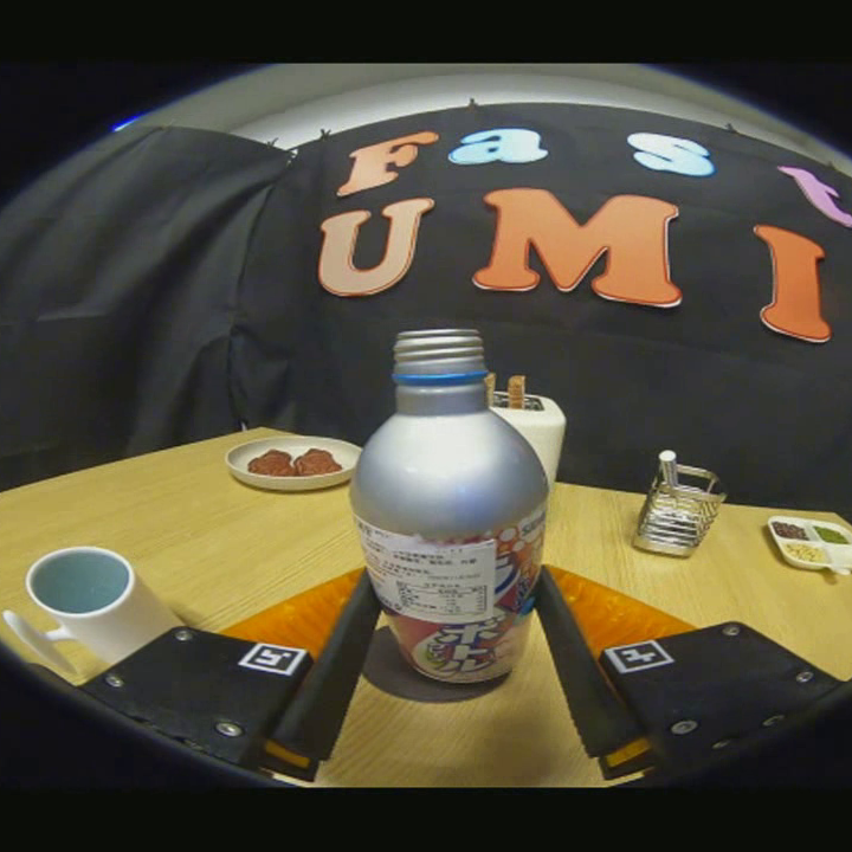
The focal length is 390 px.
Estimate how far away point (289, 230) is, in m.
0.78
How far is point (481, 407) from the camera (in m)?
0.11
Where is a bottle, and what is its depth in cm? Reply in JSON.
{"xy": [451, 521], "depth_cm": 10.1}
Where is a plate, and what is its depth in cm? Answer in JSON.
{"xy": [292, 483], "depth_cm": 48.8}
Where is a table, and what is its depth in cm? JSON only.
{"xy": [188, 533], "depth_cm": 35.3}
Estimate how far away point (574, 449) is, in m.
0.73
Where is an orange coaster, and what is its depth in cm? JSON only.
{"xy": [626, 615], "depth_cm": 10.1}
